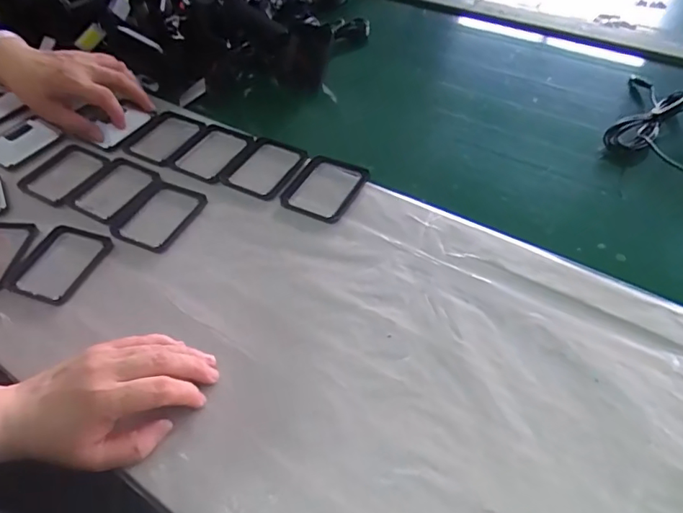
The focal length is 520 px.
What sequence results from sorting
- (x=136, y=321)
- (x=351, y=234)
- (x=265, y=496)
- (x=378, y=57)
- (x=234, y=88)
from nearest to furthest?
(x=265, y=496)
(x=136, y=321)
(x=351, y=234)
(x=234, y=88)
(x=378, y=57)

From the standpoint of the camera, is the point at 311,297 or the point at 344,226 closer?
the point at 311,297

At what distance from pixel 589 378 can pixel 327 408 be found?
197 millimetres

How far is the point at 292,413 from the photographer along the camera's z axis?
378 millimetres

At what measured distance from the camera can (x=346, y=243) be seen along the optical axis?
0.49m

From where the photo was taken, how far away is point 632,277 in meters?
0.46

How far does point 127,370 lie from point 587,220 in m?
0.43

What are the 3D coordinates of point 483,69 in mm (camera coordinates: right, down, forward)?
(197, -260, 725)

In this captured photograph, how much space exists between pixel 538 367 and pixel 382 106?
50.8 cm

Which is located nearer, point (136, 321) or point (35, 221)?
point (136, 321)

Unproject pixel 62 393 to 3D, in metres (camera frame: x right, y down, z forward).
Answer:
(-0.189, 0.093, 0.353)

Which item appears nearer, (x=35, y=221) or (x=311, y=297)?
(x=311, y=297)

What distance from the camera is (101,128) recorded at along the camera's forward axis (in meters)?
0.59

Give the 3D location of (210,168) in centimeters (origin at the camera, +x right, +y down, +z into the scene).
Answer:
(-14.3, -9.6, 56.9)

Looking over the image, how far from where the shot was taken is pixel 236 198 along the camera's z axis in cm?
54.3

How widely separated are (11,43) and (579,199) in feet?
2.07

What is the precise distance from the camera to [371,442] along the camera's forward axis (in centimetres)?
36.3

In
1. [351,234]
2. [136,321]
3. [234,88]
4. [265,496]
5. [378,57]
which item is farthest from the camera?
[378,57]

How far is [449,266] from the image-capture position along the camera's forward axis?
469 millimetres

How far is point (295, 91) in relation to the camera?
69.8 centimetres

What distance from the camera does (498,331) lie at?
16.45 inches

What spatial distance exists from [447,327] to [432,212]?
14.0 centimetres

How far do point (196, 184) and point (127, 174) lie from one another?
85 millimetres
